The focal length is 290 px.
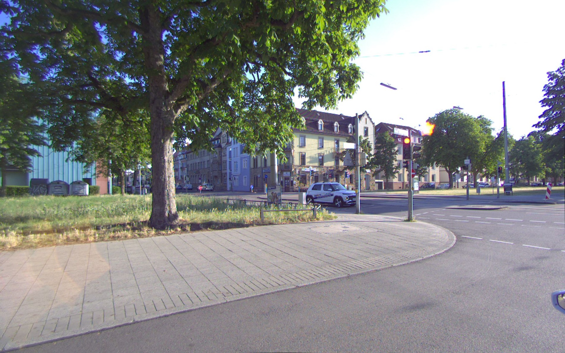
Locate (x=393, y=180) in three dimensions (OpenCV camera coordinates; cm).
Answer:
(2690, 52, 7160)

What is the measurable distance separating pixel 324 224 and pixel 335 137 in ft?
181

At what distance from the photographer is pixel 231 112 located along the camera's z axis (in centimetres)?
1228

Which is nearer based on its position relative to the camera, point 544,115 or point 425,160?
point 544,115

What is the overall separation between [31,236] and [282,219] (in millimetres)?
6246

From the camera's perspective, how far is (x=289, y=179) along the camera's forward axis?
55774 mm

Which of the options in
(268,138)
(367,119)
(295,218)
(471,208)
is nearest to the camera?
(295,218)

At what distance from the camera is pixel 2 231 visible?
6683mm

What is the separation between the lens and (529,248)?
631 cm

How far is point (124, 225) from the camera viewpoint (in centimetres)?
732

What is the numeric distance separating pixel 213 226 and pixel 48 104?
677cm

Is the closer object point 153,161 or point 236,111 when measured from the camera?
point 153,161

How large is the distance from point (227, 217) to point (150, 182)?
7.78ft

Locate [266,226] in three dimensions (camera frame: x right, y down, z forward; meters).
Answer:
(-0.51, 1.30, 8.19)

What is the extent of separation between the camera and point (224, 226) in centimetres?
809

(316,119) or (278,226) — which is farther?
(316,119)

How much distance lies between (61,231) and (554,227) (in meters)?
13.6

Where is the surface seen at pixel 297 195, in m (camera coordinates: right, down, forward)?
(0.63, 0.80, 14.02)

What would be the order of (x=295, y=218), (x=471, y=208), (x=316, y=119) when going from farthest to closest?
(x=316, y=119), (x=471, y=208), (x=295, y=218)

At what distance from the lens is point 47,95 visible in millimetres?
10960

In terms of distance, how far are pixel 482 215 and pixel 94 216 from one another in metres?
14.6

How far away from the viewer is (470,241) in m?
6.90

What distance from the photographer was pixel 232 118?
12.1 metres
